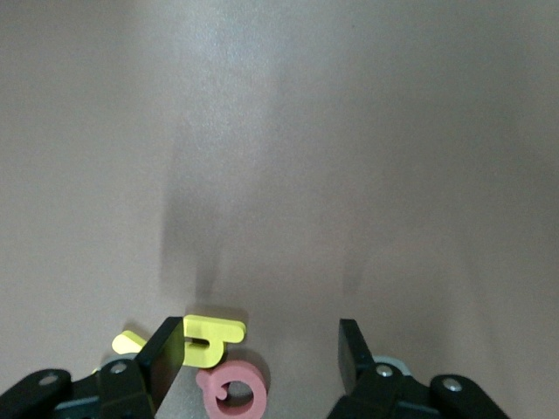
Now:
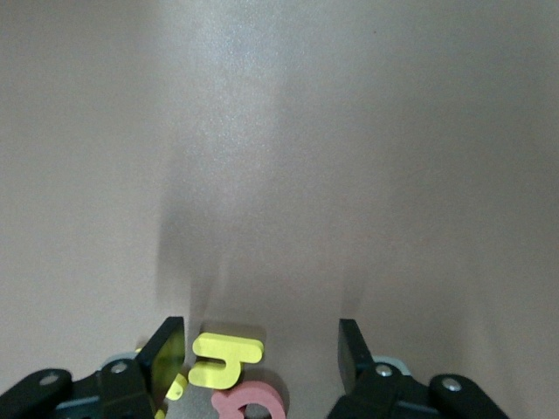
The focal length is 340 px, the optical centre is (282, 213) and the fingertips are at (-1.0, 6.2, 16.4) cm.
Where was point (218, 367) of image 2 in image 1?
[202, 346]
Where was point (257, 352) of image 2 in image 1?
[239, 332]
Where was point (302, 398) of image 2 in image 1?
[283, 376]
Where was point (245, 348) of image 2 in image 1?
[227, 328]
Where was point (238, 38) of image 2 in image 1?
[222, 31]
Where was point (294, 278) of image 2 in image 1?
[287, 271]
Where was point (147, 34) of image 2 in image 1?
[131, 25]
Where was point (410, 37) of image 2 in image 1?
[388, 31]
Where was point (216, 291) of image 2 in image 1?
[211, 282]
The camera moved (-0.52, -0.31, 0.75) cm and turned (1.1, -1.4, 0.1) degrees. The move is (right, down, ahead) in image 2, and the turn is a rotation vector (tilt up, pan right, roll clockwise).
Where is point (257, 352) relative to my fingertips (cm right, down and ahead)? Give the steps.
Match in image 1: (239, 332)
Lens distortion: small
Without the rotation = (239, 332) rotated by (-1.1, 1.4, -0.1) degrees = (247, 339)
Parallax in y = 339 − 352 = -13 px
Pixels from centre = 339 − 213 = 126 px
Depth = (focal length × move down − pixels from centre × move ahead) / parallax = (340 × (-0.31) − 126 × 0.75) / (-13) = (-105.4 − 94.5) / (-13) = -199.9 / (-13) = 15.4 cm
Right of the camera = (x − centre x) × depth / focal length = (257 − 282) × 15.4 / 340 = -1.1 cm
Down from the camera = (y − centre y) × depth / focal length = (352 − 213) × 15.4 / 340 = 6.3 cm
From the fingertips = (right, down, depth) − fingertips = (-1.1, 6.3, 15.4) − (-1.0, 6.2, 16.4) = (-0.1, 0.1, -1.0) cm
Between the fingers? yes
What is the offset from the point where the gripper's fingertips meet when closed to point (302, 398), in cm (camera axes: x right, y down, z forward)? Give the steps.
Match in image 1: (283, 376)
Lens distortion: small
Without the rotation = (283, 376) rotated by (-1.1, 1.4, -0.1) degrees = (292, 384)
Parallax in y = 384 − 398 = -14 px
Pixels from centre = 384 − 213 = 171 px
Depth = (focal length × move down − pixels from centre × move ahead) / parallax = (340 × (-0.31) − 171 × 0.75) / (-14) = (-105.4 − 128.25) / (-14) = -233.65 / (-14) = 16.7 cm
Right of the camera = (x − centre x) × depth / focal length = (302 − 282) × 16.7 / 340 = 1.0 cm
Down from the camera = (y − centre y) × depth / focal length = (398 − 213) × 16.7 / 340 = 9.1 cm
From the fingertips = (right, down, depth) − fingertips = (1.0, 9.1, 16.7) − (-1.0, 6.2, 16.4) = (2.0, 2.9, 0.3) cm
Between the fingers? no
